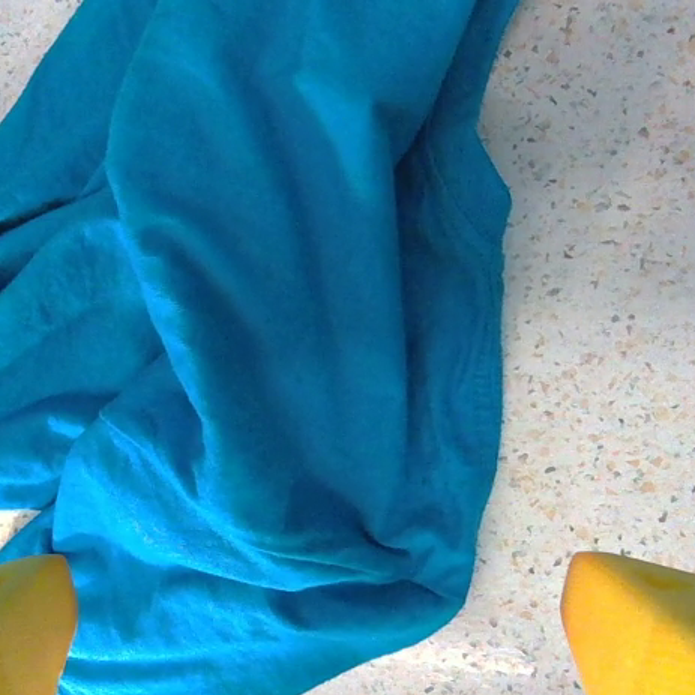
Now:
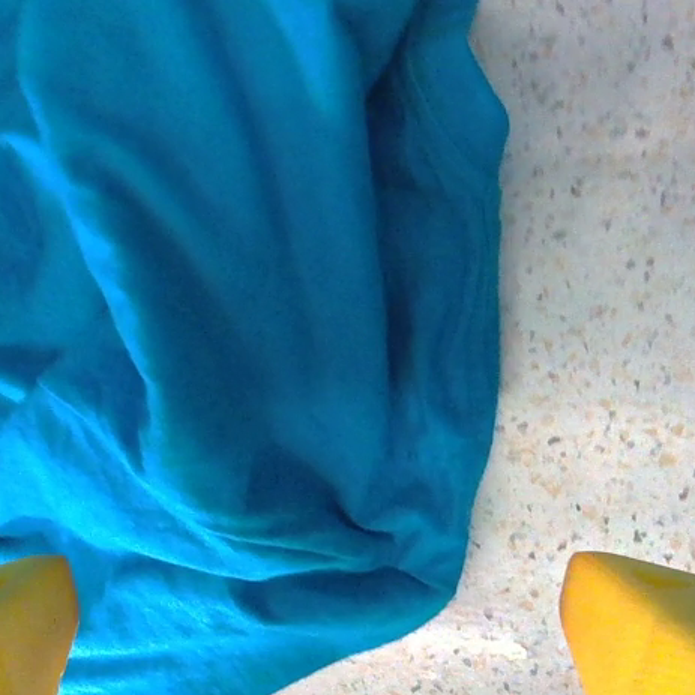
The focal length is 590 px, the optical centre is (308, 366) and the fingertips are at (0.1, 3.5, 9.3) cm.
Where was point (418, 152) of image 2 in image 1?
[435, 222]
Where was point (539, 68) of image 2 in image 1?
[536, 150]
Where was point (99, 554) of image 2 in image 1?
[146, 567]
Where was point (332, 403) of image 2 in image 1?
[358, 436]
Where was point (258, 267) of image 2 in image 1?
[298, 321]
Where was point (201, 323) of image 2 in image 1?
[249, 369]
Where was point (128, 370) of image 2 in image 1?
[182, 408]
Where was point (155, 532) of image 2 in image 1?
[203, 548]
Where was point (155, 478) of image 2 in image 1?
[208, 502]
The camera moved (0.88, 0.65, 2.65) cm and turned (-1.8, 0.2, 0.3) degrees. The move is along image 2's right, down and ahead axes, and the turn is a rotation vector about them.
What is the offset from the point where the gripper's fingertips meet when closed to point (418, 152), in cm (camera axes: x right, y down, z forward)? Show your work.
In image 1: (435, 222)
Lens distortion: small
Corrected for the turn = (435, 222) rotated by (1.8, -0.2, -0.3) degrees = (433, 202)
Parallax in y = 202 - 152 = 50 px
Pixels from centre = 202 - 366 = -164 px
Depth = (focal length * move down - pixels from centre * move ahead) / parallax = (590 * 0.65 - (-164) * 2.65) / 50 = (383.5 - (-434.6)) / 50 = 818.1 / 50 = 16.4 cm
Right of the camera = (x - centre x) * depth / focal length = (418 - 308) * 16.4 / 590 = 3.1 cm
Down from the camera = (y - centre y) * depth / focal length = (152 - 366) * 16.4 / 590 = -5.9 cm
Offset = (right, down, depth) - fingertips = (3.1, -5.9, 16.4) - (0.1, 3.5, 9.3) = (3.0, -9.4, 7.1) cm
If I closed now, would that point be between the fingertips? no
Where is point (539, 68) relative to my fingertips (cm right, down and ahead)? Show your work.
In image 1: (536, 150)
Lens distortion: small
Corrected for the turn = (536, 150) rotated by (1.8, -0.2, -0.3) degrees = (535, 128)
Parallax in y = 128 - 68 = 60 px
Pixels from centre = 128 - 366 = -238 px
Depth = (focal length * move down - pixels from centre * move ahead) / parallax = (590 * 0.65 - (-238) * 2.65) / 60 = (383.5 - (-630.7)) / 60 = 1014.2 / 60 = 16.9 cm
Right of the camera = (x - centre x) * depth / focal length = (539 - 308) * 16.9 / 590 = 6.6 cm
Down from the camera = (y - centre y) * depth / focal length = (68 - 366) * 16.9 / 590 = -8.5 cm
Offset = (right, down, depth) - fingertips = (6.6, -8.5, 16.9) - (0.1, 3.5, 9.3) = (6.5, -12.0, 7.6) cm
If I closed now, would that point be between the fingertips? no
